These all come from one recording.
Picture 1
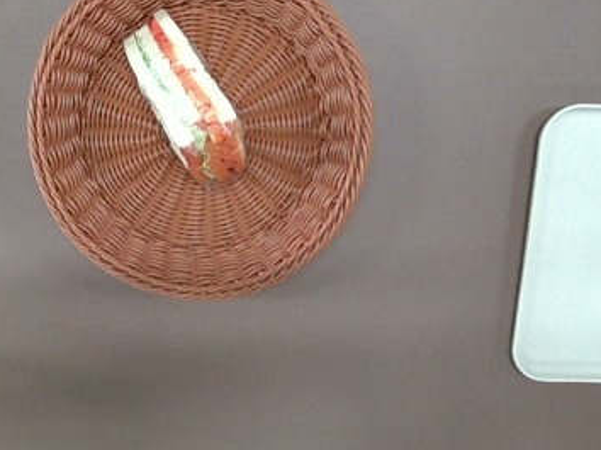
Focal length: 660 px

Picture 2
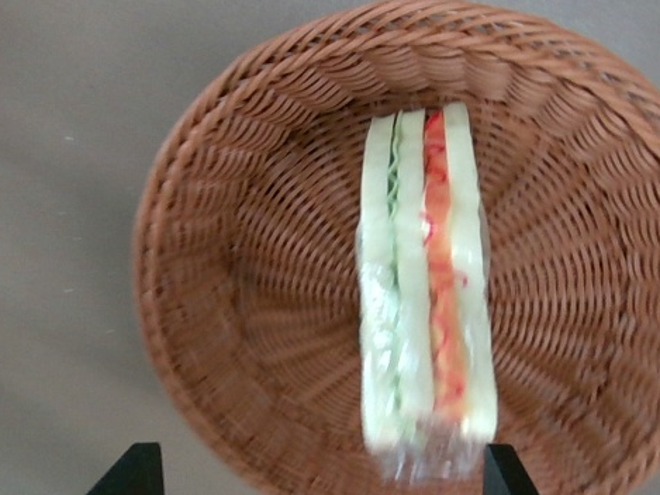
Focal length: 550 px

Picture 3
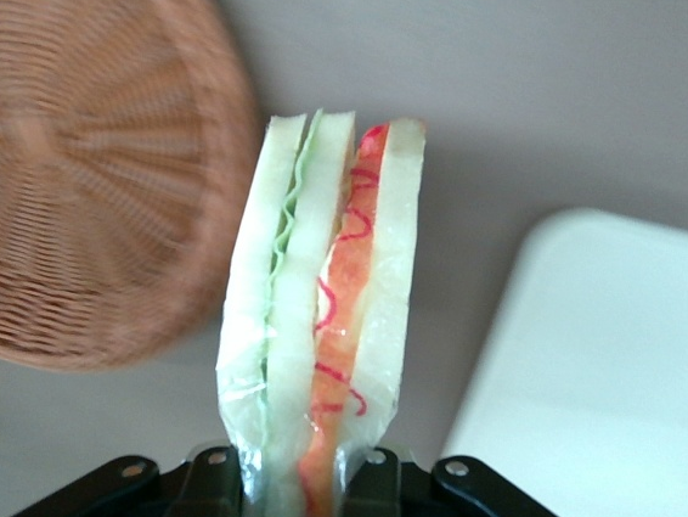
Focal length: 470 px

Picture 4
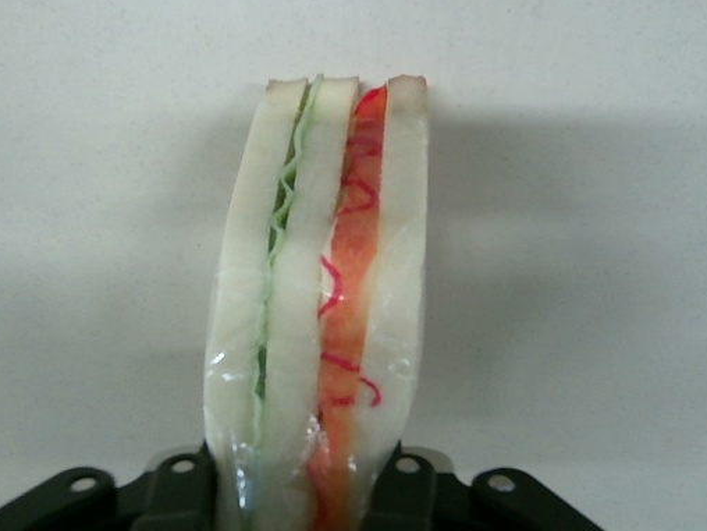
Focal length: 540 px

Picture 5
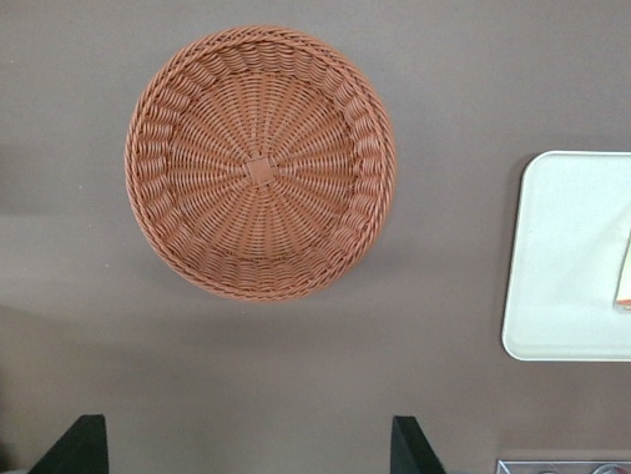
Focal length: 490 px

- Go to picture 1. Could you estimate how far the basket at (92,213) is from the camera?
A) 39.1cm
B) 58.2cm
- B)
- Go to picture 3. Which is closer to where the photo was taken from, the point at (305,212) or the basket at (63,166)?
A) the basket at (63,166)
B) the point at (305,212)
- B)
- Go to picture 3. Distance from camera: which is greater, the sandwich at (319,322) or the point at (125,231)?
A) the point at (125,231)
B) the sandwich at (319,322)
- A)
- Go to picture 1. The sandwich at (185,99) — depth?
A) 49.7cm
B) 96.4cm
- A)
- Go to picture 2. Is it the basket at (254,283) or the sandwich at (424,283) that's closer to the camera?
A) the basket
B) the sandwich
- B)
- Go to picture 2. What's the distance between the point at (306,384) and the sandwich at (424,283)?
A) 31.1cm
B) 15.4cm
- B)
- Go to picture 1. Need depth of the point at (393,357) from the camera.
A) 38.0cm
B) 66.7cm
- B)
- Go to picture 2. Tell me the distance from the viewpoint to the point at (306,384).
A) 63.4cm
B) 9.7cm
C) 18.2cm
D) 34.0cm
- D)
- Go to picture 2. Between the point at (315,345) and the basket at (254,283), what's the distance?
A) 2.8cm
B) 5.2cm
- B)
